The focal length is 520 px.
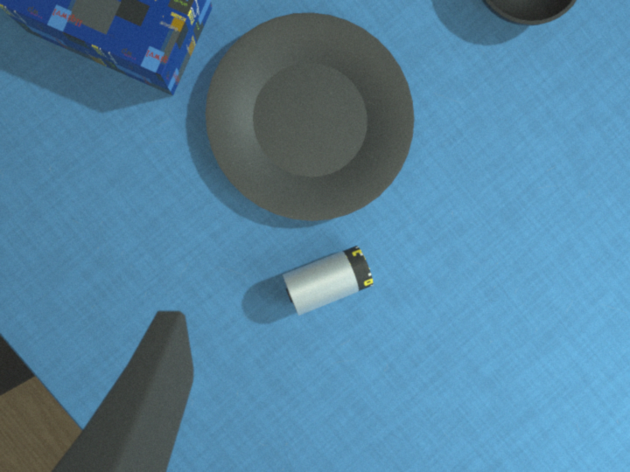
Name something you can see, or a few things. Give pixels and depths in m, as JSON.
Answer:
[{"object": "battery", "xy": [327, 280], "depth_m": 0.379}, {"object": "box", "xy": [121, 32], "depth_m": 0.355}, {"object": "plate", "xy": [310, 116], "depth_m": 0.410}]

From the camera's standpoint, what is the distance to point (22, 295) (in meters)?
0.39

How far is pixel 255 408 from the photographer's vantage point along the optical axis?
404 mm

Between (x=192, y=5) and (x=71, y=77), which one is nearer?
(x=192, y=5)

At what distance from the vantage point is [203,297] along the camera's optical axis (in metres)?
0.40

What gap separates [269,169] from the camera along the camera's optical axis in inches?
15.83

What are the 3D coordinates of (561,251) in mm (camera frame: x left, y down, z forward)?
(-203, 13, 432)

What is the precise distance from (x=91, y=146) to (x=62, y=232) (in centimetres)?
6.9

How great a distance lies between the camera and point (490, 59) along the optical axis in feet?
1.41

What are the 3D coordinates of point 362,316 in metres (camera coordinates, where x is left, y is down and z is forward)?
(-0.038, 0.064, 0.414)

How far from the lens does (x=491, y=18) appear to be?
1.412 feet

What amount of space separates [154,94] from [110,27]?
6.0 cm

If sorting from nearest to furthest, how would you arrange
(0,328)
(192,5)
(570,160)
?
(192,5) → (0,328) → (570,160)

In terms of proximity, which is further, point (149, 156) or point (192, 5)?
point (149, 156)

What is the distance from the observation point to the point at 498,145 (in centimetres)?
42.8

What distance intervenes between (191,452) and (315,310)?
0.469ft

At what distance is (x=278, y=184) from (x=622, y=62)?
30.9 cm

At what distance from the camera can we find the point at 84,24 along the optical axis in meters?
0.35
